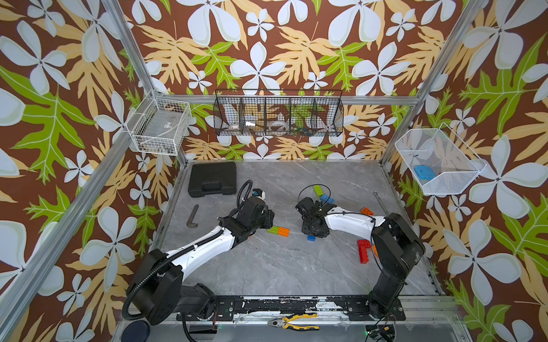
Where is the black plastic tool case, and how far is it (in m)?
(219, 179), 1.071 m
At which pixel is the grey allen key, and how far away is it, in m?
(189, 223), 0.972 m
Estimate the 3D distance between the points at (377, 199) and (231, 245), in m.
0.806
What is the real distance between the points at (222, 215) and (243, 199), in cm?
39.0
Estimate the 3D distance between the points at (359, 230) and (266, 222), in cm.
32.9
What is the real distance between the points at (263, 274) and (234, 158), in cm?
69.5
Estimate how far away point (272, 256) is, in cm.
88.5
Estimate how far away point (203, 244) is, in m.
0.513
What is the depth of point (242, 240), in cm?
62.8
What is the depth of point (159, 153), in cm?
81.8
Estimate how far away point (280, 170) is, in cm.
119.2
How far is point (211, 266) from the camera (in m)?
0.862
